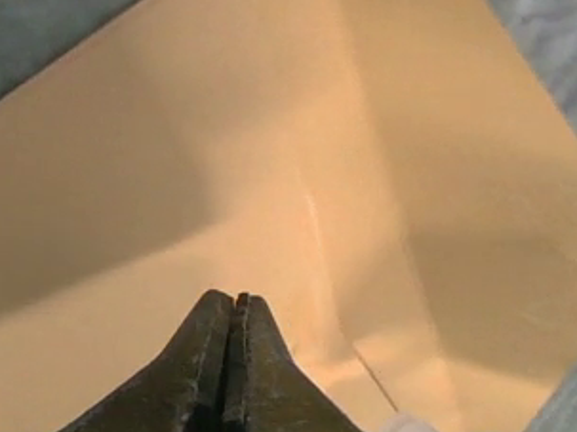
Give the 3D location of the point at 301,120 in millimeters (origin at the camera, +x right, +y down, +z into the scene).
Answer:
(3, -20, 172)

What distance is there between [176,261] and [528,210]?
0.104 meters

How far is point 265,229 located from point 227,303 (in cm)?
4.8

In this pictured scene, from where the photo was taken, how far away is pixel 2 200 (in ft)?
0.451

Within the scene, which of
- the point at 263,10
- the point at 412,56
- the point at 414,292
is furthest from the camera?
the point at 414,292

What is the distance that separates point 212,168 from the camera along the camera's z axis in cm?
16.3

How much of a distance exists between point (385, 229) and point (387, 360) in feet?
0.160

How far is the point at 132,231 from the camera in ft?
0.517

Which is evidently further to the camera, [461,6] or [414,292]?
[414,292]

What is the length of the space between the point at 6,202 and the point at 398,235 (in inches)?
4.22

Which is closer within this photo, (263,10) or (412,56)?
(263,10)

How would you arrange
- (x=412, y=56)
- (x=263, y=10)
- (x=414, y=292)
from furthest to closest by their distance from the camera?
(x=414, y=292)
(x=412, y=56)
(x=263, y=10)

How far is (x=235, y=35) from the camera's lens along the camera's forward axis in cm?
15.1

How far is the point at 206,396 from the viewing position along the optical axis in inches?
3.71

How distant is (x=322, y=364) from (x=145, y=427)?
13.8 centimetres

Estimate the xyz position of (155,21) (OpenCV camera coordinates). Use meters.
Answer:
(-0.023, -0.033, 0.139)

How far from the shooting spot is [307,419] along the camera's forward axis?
8.8 cm

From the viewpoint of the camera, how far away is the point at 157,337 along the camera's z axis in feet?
0.579

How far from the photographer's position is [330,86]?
0.565 ft

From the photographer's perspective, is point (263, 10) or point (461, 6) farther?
point (461, 6)

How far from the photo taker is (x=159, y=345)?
178 millimetres

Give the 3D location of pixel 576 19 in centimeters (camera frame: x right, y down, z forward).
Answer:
(7.6, -5.2, 21.8)
